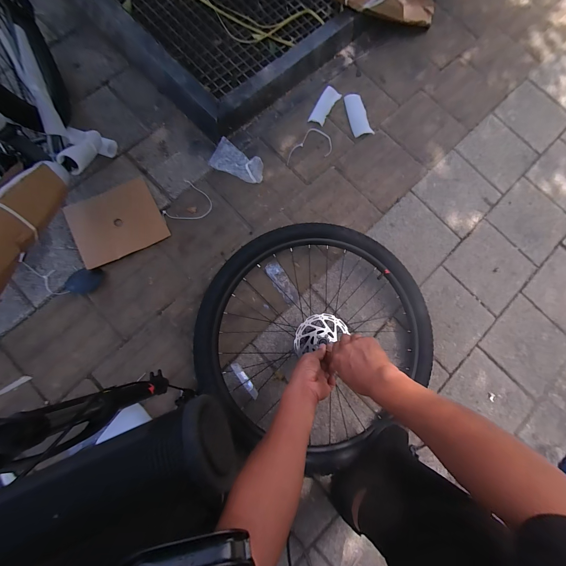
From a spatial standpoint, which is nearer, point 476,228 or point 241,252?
point 241,252

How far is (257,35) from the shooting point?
1063 mm

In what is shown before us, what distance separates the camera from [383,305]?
2.813ft

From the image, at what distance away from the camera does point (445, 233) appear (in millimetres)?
932

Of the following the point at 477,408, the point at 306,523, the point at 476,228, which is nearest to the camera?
the point at 306,523

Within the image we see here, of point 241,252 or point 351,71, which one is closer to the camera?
point 241,252

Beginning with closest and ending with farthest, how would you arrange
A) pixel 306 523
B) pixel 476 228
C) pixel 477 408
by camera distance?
pixel 306 523 → pixel 477 408 → pixel 476 228

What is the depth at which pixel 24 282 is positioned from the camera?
0.765m

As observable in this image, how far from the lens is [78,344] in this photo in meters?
0.770

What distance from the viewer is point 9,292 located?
704 mm

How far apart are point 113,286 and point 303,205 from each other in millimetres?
636

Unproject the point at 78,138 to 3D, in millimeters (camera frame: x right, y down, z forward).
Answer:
(-574, -404, 760)

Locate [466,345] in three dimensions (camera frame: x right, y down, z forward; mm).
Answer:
(580, 198, 857)

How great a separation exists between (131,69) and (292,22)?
0.676 metres

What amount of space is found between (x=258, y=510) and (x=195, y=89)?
45.48 inches

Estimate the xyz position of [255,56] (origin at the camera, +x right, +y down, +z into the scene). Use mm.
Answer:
(-105, -864, 1035)

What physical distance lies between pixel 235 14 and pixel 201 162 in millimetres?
687

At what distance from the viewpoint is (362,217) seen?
915 mm

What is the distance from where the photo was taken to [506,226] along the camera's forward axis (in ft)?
3.146

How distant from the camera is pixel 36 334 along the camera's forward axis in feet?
2.602

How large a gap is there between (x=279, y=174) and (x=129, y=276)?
1.882 ft

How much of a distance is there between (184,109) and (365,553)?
1.436 m
